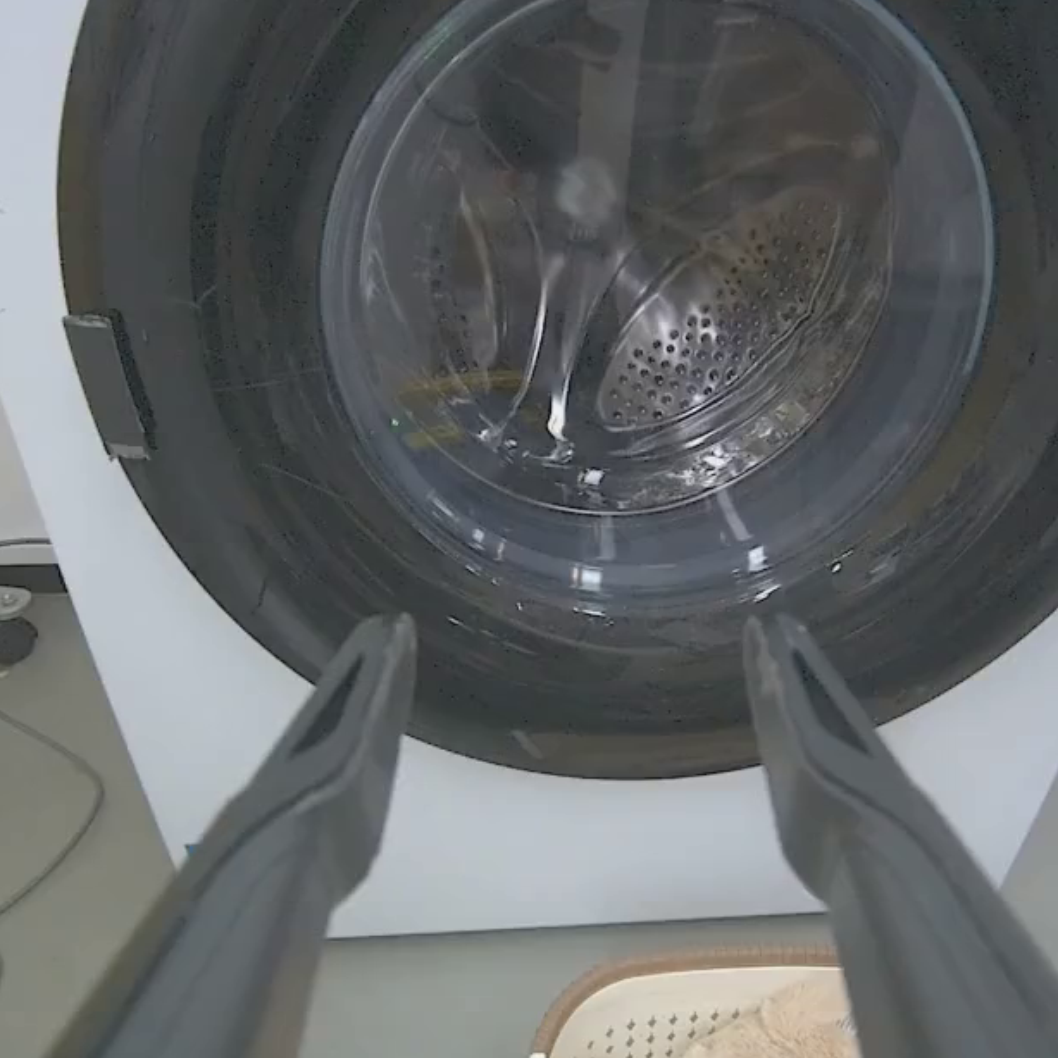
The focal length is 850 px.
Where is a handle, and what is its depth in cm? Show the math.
Location: (109, 386)
Edge pixels: (89, 311), (137, 461)
Size in the image = √((137 - 89)² + (461 - 311)²) = 157 px
Physical size ≈ 6.3 cm
Distance from the camera = focal length × physical size / size in the image = 850 × 6.3 / 157 = 34.1 cm
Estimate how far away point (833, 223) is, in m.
0.412
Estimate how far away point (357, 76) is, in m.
0.332
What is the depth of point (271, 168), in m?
0.338
